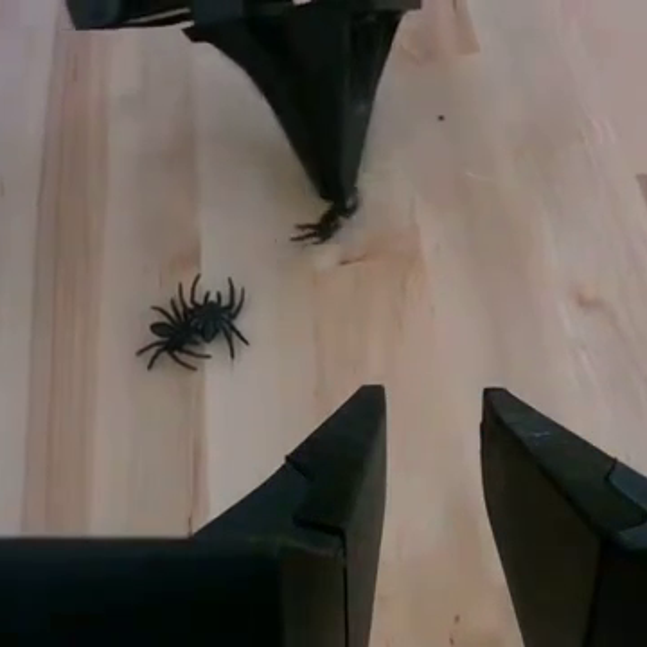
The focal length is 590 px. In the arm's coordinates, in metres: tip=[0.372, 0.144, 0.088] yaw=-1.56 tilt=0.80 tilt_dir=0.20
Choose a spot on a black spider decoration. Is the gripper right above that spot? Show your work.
Black spider decoration: at (198, 320)
Spot straight below the gripper: (474, 493)
Offset right in the image ≈ -0.101 m
Offset up in the image ≈ 0.066 m
Image right, in the arm's axes = (cos(yaw), sin(yaw)) = (cos(-1.56), sin(-1.56)) = (0.011, -1.000)
Image up, in the arm's axes = (-sin(yaw), cos(yaw)) = (1.000, 0.011)
Move = offset right · image right + offset up · image up = -0.101 · (0.011, -1.000) + 0.066 · (1.000, 0.011) = (0.065, 0.102) m
New position = tip + move = (0.372, 0.144) + (0.065, 0.102) = (0.437, 0.246) m
Distance to move = √(0.065² + 0.102²) = 0.121 m
Lined up (within 0.02 m)? 0.121 ≥ 0.02, so no
